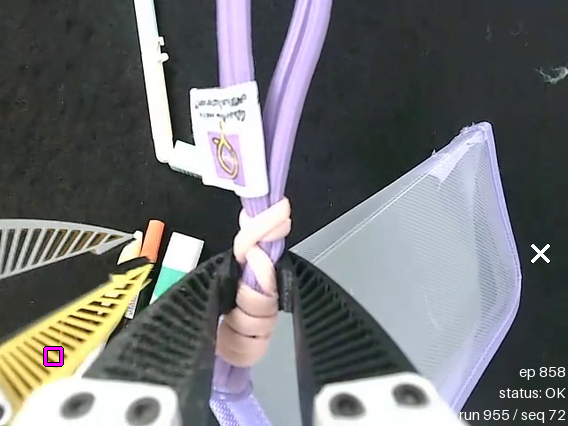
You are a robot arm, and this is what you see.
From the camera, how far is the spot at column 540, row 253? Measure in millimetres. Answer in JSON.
{"result_mm": 281}
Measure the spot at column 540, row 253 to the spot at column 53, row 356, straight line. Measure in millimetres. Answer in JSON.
{"result_mm": 297}
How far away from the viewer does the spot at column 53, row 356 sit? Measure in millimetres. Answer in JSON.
{"result_mm": 136}
